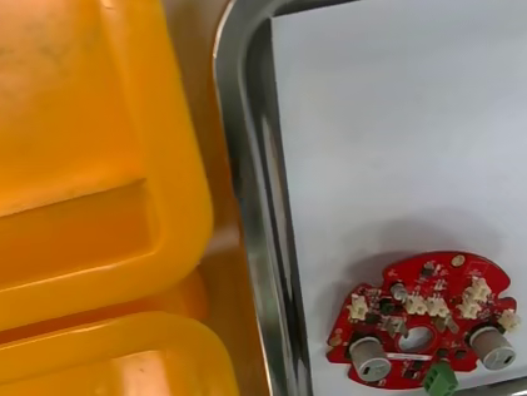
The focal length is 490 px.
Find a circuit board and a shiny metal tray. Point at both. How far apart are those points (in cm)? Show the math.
Circuit board: at (417, 315), depth ~ 23.9 cm
Shiny metal tray: at (244, 67), depth ~ 18.1 cm
Difference in the image plane ~ 13.4 cm
Depth difference = 23.9 - 18.1 = 5.8 cm
Straight-line distance = sqrt(difference in the image plane**2 + depth difference**2) = sqrt(13.4**2 + 5.8**2) = 14.6 cm
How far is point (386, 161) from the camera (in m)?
0.22
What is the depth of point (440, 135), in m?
0.22
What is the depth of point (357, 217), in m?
0.23
